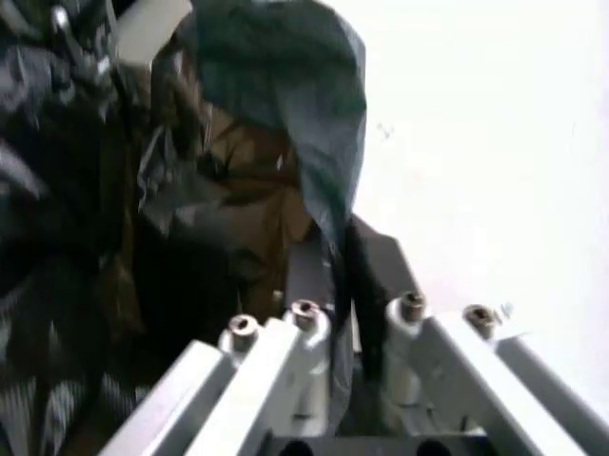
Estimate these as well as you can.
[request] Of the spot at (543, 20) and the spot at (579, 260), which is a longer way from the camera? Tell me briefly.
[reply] The spot at (543, 20), by depth.
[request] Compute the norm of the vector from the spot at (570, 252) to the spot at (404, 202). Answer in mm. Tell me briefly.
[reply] Close to 232 mm.
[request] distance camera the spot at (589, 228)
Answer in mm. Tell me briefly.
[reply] Roughly 434 mm from the viewpoint.
